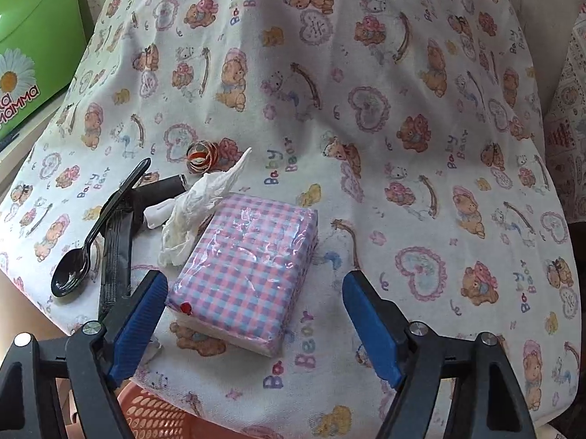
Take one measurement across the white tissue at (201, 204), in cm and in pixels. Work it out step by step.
Actual span ≈ 2.0 cm
Opposite edges: (183, 193), (213, 212)
Apparent span = √((213 − 183)² + (212 − 193)²) = 36 px
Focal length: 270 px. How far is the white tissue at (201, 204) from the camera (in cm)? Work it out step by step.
Distance = focal length × actual span ÷ apparent span = 270 × 2.0 ÷ 36 = 15.0 cm
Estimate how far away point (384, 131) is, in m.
0.18
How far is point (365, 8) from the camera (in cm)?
14.6
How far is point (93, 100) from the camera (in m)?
0.23
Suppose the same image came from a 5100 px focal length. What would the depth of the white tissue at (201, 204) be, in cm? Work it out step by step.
Distance = focal length × actual span ÷ apparent span = 5100 × 2.0 ÷ 36 = 283.3 cm
